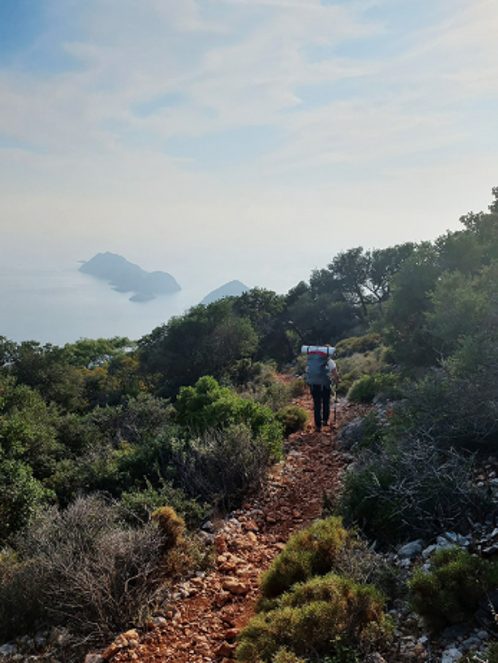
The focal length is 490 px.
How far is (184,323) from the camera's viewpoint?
81.3 feet

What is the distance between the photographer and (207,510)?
6.66 metres

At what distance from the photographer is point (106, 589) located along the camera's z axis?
4.32 metres

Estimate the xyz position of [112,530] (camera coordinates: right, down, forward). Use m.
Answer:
(-1.40, 2.04, 5.01)

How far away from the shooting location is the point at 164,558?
5.03 metres

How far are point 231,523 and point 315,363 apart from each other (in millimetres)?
4491

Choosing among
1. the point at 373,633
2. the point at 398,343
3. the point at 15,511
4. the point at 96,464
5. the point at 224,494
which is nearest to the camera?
the point at 373,633

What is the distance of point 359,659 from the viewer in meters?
3.11

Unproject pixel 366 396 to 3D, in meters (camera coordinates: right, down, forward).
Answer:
(2.99, 1.67, 12.29)

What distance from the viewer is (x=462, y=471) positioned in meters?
4.99

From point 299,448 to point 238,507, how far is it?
2793 mm

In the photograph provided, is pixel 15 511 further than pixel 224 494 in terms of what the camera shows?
Yes

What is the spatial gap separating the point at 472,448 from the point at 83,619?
465 cm

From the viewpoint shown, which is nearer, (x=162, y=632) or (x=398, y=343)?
(x=162, y=632)

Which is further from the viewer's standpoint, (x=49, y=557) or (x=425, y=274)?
(x=425, y=274)

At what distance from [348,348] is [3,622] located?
2178 cm

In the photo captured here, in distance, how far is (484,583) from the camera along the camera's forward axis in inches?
133

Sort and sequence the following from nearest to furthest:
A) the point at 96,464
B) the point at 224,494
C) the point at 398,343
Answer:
the point at 224,494 → the point at 96,464 → the point at 398,343

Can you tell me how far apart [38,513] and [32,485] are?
3.18ft

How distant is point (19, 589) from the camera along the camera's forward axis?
15.8 ft

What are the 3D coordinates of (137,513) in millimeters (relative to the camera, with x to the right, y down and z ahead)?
(-1346, 2192, 5880)

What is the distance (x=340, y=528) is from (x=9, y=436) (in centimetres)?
690

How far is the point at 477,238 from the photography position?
52.8 feet
